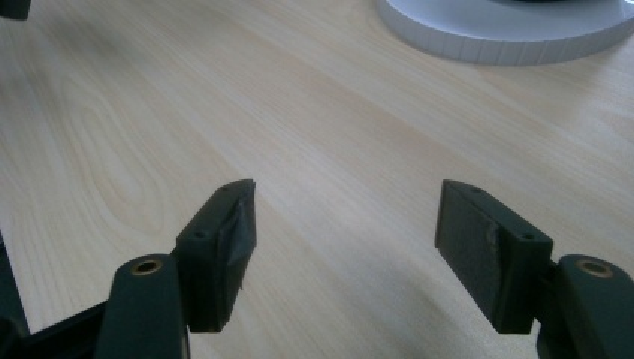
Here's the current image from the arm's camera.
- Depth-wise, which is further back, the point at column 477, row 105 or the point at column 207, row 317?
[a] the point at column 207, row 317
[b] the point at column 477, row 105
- b
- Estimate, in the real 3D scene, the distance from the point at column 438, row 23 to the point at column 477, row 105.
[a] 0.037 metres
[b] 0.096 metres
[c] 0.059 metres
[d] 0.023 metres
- c
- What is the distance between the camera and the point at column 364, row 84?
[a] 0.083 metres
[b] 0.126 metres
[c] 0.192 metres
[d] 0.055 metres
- c
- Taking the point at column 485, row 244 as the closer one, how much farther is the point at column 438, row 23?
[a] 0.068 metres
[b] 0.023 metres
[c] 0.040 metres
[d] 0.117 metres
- d
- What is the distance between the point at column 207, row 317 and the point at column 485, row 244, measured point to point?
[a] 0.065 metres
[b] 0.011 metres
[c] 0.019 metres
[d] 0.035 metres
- a
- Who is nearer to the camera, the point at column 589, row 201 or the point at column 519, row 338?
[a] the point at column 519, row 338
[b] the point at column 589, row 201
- a
